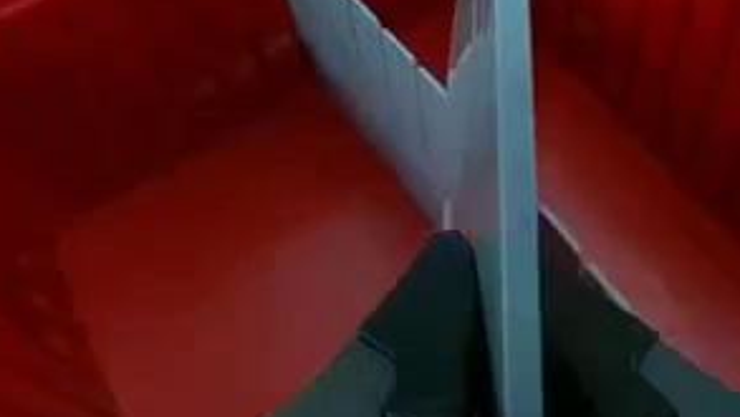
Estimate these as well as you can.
distance from camera to the surface at [205, 367]? Answer: In this image, the depth of the surface at [205, 367] is roughly 54 centimetres.
For this image, determine the depth of the surface at [609, 216]. Answer: In this image, the depth of the surface at [609, 216] is roughly 54 centimetres.
Depth reading at the surface at [354, 398]? Answer: From where the picture was taken, the surface at [354, 398] is about 7 centimetres away.
How much is the distance from the surface at [203, 44] to the surface at [458, 387]? Answer: distance from the surface at [203, 44] to the surface at [458, 387] is roughly 51 centimetres
